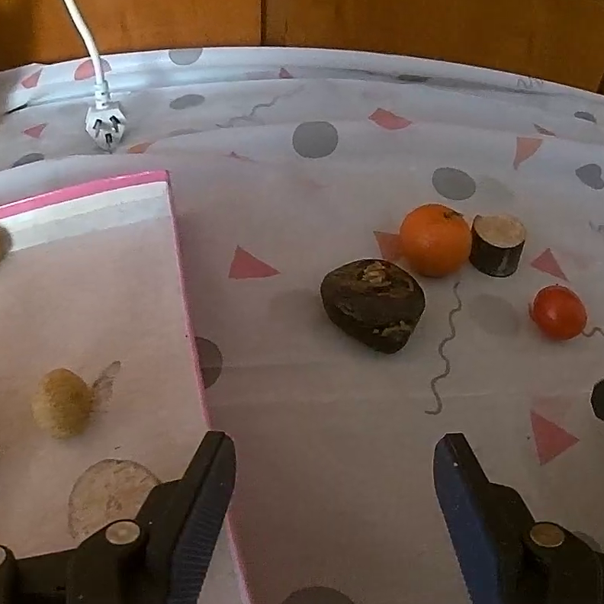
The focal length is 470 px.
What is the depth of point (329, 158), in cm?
30.5
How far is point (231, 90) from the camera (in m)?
0.365
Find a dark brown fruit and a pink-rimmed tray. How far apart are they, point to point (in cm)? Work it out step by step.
Dark brown fruit: pixel (372, 297), depth ≈ 20.4 cm
Pink-rimmed tray: pixel (84, 293), depth ≈ 21.1 cm
Gap in the image plane ≈ 14.2 cm
Depth gap = 21.1 − 20.4 = 0.7 cm
Distance = √(gap in the image plane² + depth gap²) = √(14.2² + 0.7²) = 14.2 cm
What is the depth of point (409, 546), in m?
0.156
